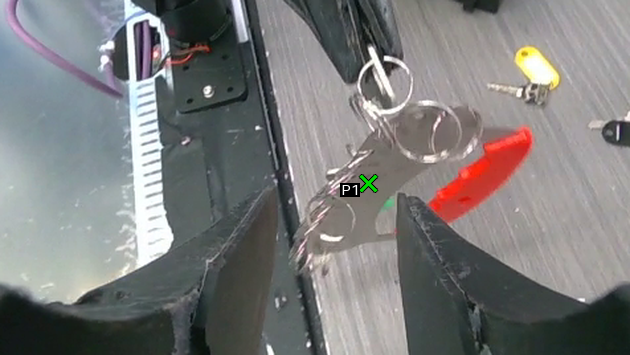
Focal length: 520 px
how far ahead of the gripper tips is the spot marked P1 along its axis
0.037 m
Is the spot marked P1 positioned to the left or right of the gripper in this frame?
right
